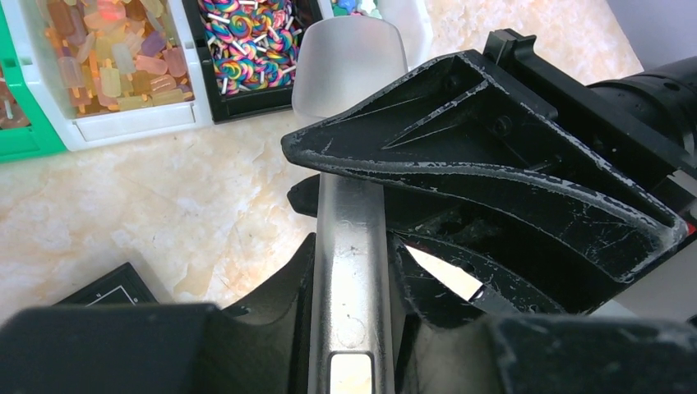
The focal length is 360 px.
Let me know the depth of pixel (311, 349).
Pixel (311, 349) sits about 9.6 cm away.
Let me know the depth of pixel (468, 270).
Pixel (468, 270) sits about 14.8 cm away.
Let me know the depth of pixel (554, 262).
Pixel (554, 262) sits about 13.7 cm away.
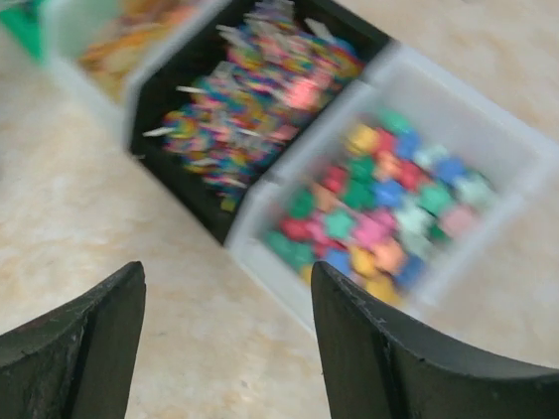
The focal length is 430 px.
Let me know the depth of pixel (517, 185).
Pixel (517, 185) sits about 25.9 cm away.
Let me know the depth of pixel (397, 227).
Pixel (397, 227) sits about 31.5 cm away.
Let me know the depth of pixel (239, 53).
Pixel (239, 53) sits about 33.7 cm away.
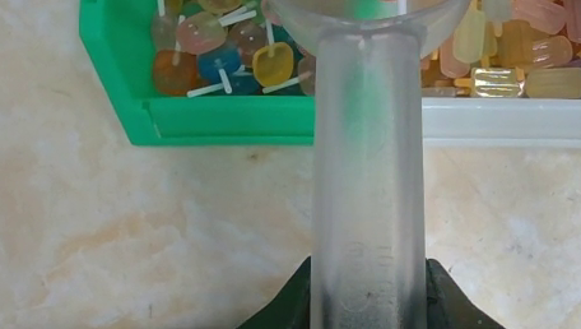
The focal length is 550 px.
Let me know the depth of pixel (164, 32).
Pixel (164, 32) sits about 28.2 cm away.
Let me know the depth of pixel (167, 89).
Pixel (167, 89) sits about 28.0 cm away.
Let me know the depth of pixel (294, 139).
Pixel (294, 139) sits about 27.4 cm away.
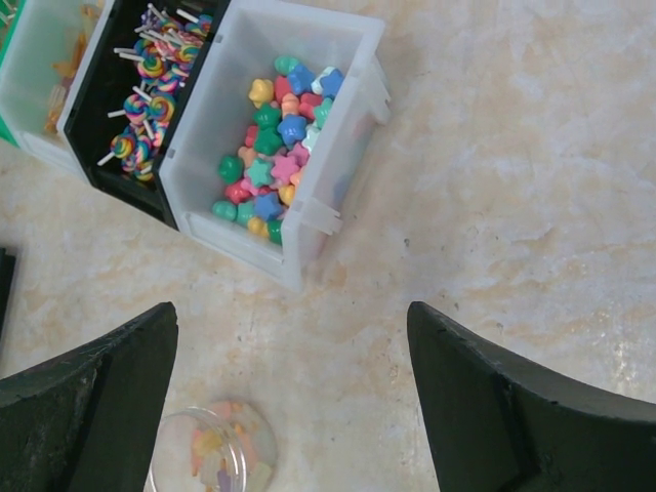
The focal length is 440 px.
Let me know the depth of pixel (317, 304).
Pixel (317, 304) sits about 34.5 cm away.
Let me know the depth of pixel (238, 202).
Pixel (238, 202) sits about 36.9 cm away.
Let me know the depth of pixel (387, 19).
Pixel (387, 19) sits about 35.7 cm away.
